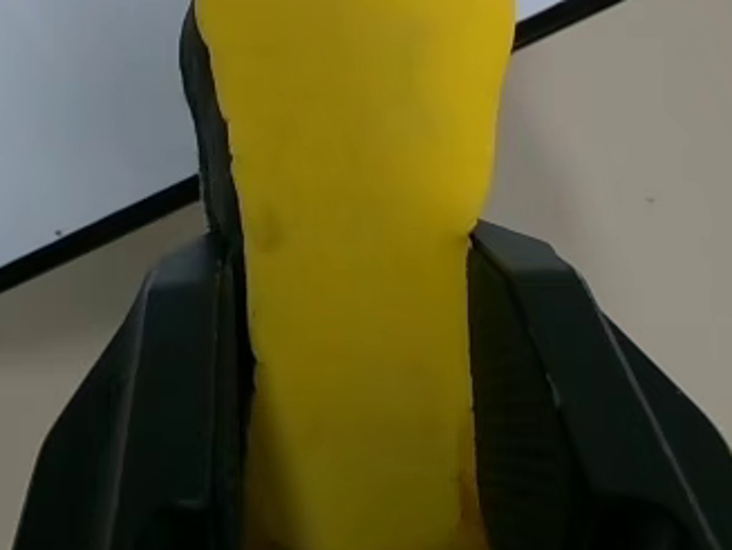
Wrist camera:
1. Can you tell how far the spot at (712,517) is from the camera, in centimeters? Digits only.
7
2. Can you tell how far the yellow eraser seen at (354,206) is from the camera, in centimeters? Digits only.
9
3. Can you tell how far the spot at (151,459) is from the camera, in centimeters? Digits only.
6
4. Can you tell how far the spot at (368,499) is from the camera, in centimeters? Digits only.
9
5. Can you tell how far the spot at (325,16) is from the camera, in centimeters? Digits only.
9
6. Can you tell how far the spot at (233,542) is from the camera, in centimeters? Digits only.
7
